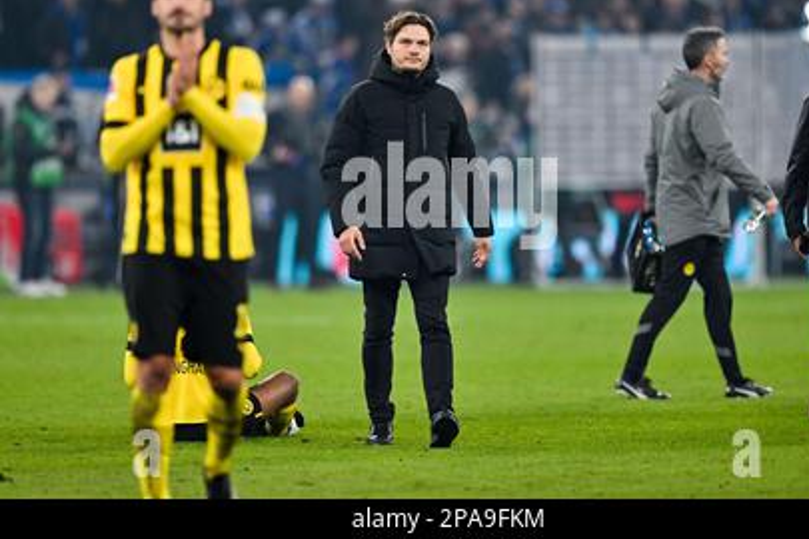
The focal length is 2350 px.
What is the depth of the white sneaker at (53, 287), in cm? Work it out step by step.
Edges: (39, 286), (66, 289)
True size across the line of sight ≈ 29.3 cm
Apparent size = √((66 - 39)² + (289 - 286)²) = 27 px
Depth = focal length · true size / apparent size = 2350 · 29.3 / 27 = 2550.2 cm
